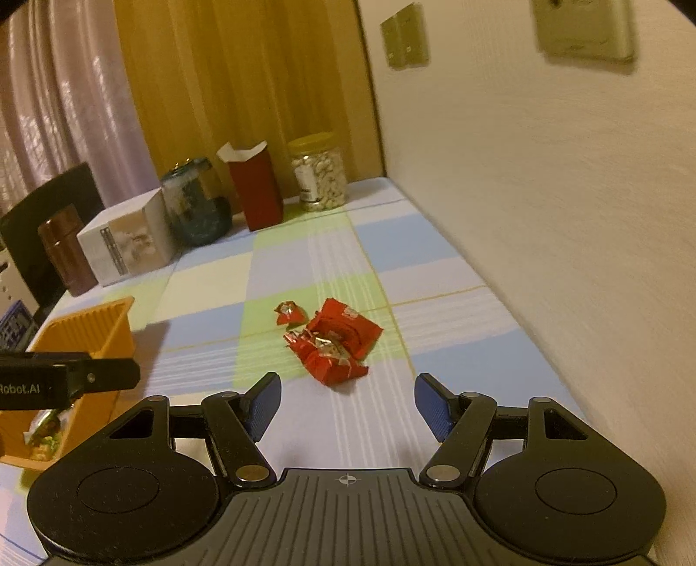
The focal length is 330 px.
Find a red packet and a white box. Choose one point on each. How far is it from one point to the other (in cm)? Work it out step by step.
Red packet: pixel (337, 321), depth ≈ 31.3 cm
White box: pixel (129, 240), depth ≈ 52.8 cm
Difference in the image plane ≈ 43.9 cm
Depth difference = 52.8 - 31.3 = 21.5 cm
Straight-line distance = √(difference in the image plane² + depth difference²) = √(43.9² + 21.5²) = 48.9 cm
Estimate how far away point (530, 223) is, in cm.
24.6
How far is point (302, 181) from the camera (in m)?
0.585
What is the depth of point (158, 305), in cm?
46.4
